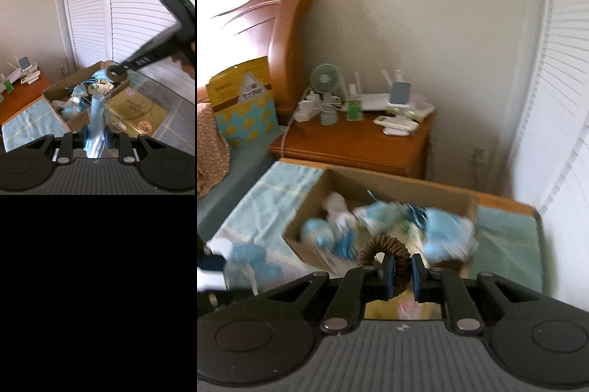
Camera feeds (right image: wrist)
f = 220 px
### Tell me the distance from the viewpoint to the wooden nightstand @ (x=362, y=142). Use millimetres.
about 637 millimetres

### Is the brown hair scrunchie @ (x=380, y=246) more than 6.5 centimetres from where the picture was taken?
yes

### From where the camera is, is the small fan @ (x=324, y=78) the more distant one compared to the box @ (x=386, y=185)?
yes

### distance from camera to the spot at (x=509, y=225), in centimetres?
about 33.8 centimetres

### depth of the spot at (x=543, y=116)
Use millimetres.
about 500 millimetres

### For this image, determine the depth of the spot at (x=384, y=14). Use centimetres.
about 62.6 centimetres

